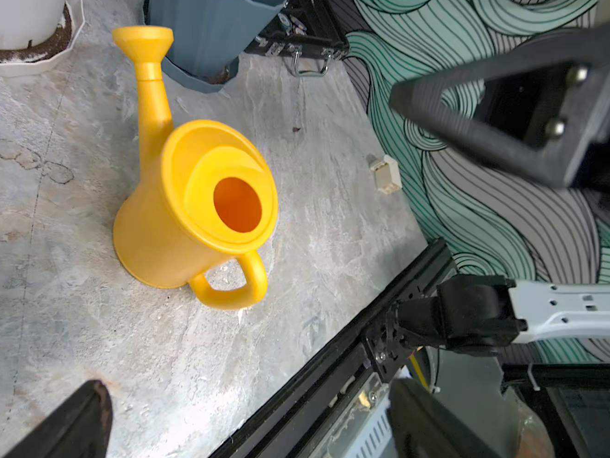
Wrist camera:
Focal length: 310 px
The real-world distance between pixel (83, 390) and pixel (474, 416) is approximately 66.5cm.
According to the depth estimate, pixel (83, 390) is 7.8cm from the camera.
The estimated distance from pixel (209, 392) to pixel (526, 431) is 69.5cm.
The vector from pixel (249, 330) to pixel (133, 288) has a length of 12.5cm.
